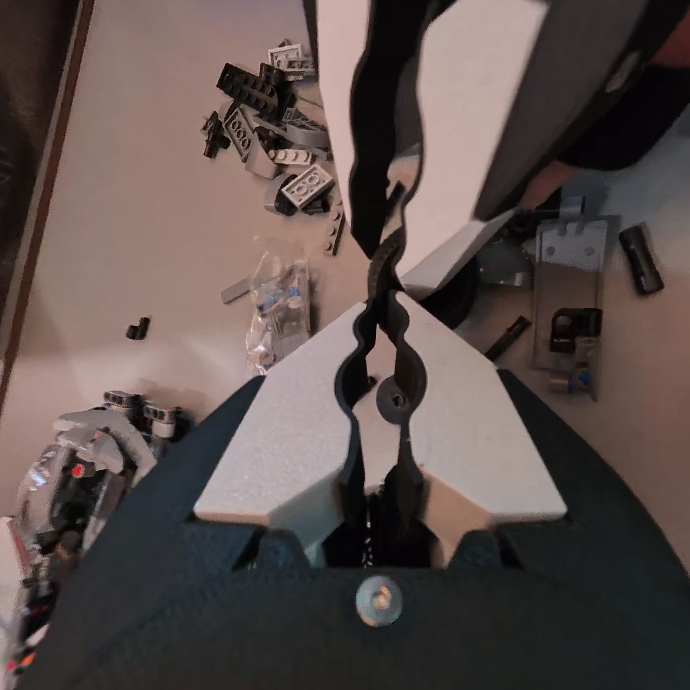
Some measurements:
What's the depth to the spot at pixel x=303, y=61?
204 millimetres.
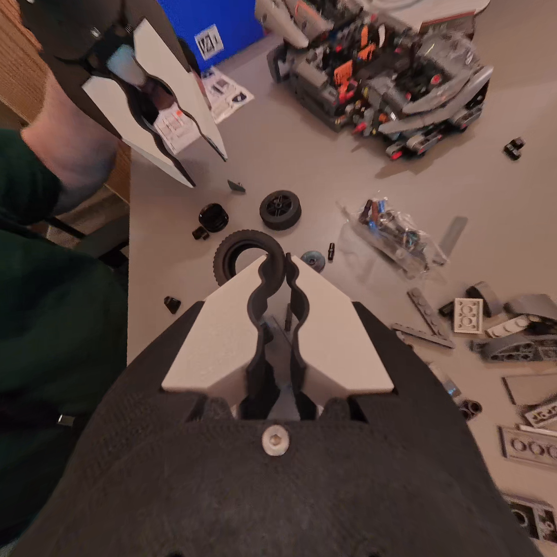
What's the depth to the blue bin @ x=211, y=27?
382 millimetres.
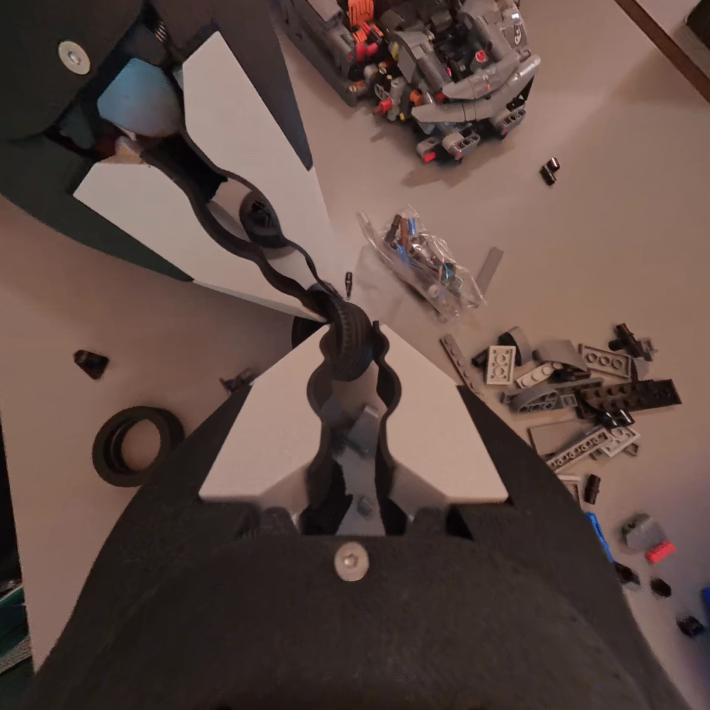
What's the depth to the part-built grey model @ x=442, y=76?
197 millimetres.
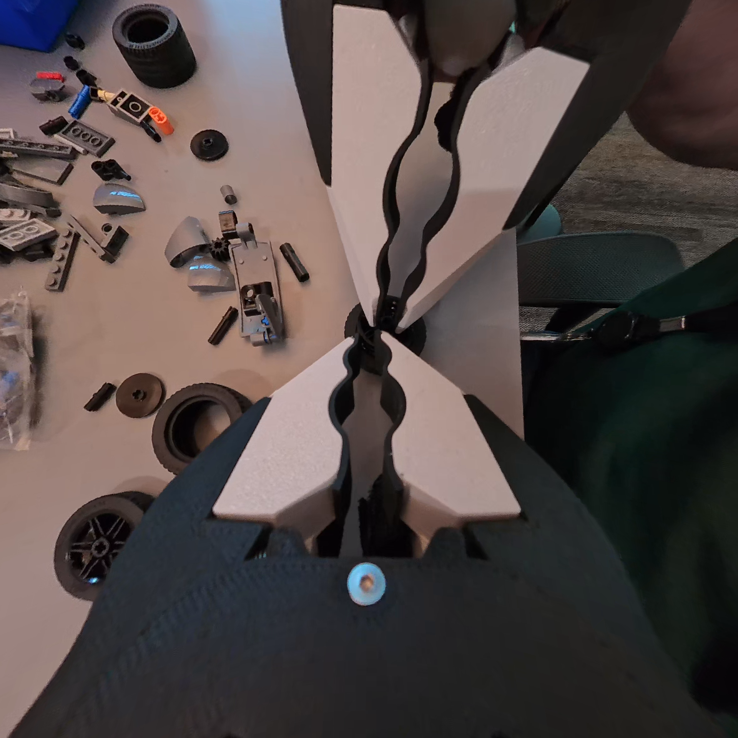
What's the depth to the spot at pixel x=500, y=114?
83 millimetres.
